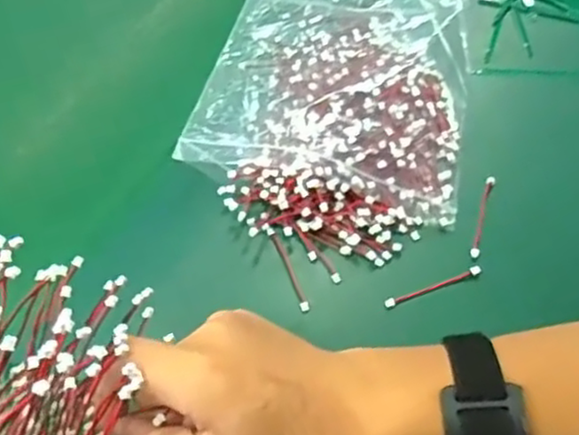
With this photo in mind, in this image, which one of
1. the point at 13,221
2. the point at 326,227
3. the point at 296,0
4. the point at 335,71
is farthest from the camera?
the point at 13,221

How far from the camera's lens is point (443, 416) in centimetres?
29.5

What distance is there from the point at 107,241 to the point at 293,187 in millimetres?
838

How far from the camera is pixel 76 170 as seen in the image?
1.12 meters

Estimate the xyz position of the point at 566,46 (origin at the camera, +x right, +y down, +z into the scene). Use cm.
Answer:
(19.4, -12.0, 47.8)

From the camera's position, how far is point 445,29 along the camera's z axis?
486 millimetres

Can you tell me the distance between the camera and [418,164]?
1.382 feet

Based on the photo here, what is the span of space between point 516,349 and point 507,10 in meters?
0.29

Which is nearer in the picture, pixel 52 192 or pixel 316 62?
pixel 316 62

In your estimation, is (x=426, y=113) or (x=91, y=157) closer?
(x=426, y=113)

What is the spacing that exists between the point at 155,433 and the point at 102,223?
0.91 metres

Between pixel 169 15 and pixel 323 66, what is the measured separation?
773mm

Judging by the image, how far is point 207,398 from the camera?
0.28 meters

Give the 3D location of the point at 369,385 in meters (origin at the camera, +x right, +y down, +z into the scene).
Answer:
(0.036, 0.075, 0.304)

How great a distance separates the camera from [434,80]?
460 mm

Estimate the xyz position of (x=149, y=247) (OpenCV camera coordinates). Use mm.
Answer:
(-243, 51, 1197)

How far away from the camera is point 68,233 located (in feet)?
3.71

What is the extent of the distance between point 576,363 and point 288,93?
0.823 ft

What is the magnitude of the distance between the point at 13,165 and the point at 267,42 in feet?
2.32

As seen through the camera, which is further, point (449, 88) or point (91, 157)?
point (91, 157)

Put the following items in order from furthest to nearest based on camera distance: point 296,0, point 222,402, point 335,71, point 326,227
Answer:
point 296,0
point 335,71
point 326,227
point 222,402

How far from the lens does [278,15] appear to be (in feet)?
1.66

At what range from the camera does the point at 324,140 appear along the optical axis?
417 mm
